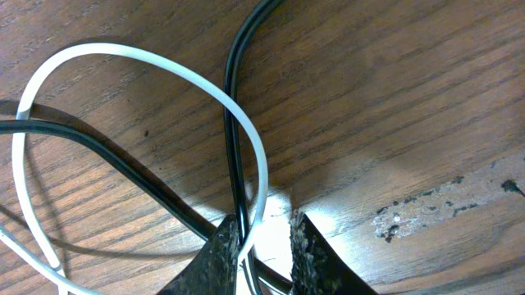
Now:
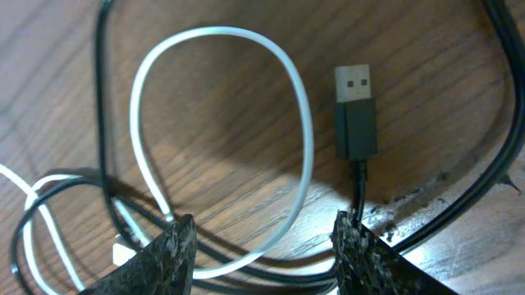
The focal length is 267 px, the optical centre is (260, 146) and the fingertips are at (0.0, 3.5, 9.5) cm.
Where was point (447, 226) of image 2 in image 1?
[446, 227]
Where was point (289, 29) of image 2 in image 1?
out of view
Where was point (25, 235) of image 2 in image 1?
out of view
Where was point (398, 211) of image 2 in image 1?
[405, 212]
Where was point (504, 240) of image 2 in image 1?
[489, 240]
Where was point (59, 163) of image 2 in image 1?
out of view
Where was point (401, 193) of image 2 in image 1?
[413, 195]
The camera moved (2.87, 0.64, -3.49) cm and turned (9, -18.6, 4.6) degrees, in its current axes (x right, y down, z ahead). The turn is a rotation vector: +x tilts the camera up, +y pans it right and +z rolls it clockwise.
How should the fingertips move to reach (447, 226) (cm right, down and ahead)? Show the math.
In image 1: (446, 227)
Lens distortion: small
Corrected for the turn = (446, 227) rotated by (-9, 18.6, -4.6) degrees = (659, 293)
Shift in x = 659 - 447 = 212 px
Pixels from centre = 659 - 260 = 399 px
Depth = (focal length * move right - pixels from centre * move ahead) / shift = (267 * 2.87 - 399 * (-3.49)) / 212 = (766.29 - (-1392.51)) / 212 = 2158.8 / 212 = 10.2 cm
Right of the camera ~ 7.3 cm
Down from the camera ~ 3.1 cm
From the fingertips = (right, down, depth) - fingertips = (7.3, 3.1, 10.2) - (0.0, 3.5, 9.5) = (7.3, -0.4, 0.7) cm
Between the fingers? no
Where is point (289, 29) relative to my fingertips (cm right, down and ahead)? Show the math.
In image 1: out of view, so can't triangulate
Estimated depth ~ 10.6 cm
Right of the camera = (x - centre x) * depth / focal length = (289 - 260) * 10.6 / 267 = 1.2 cm
Down from the camera = (y - centre y) * depth / focal length = (29 - 146) * 10.6 / 267 = -4.6 cm
From the fingertips = (right, down, depth) - fingertips = (1.2, -4.6, 10.6) - (0.0, 3.5, 9.5) = (1.2, -8.1, 1.1) cm
Between the fingers? no
